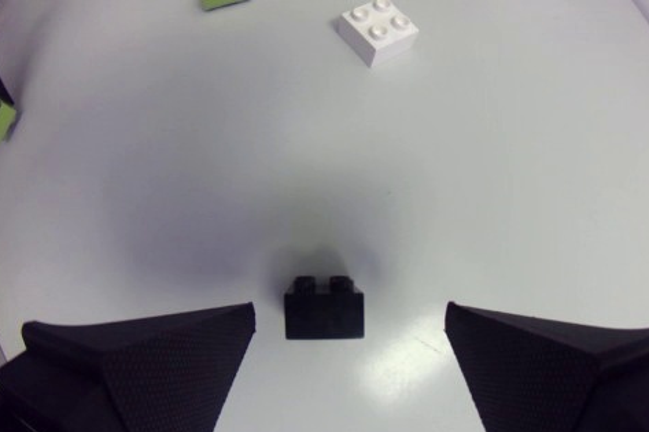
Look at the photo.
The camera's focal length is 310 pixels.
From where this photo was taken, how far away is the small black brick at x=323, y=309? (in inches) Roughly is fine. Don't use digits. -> five inches
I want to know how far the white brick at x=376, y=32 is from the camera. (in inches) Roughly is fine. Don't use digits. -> five inches
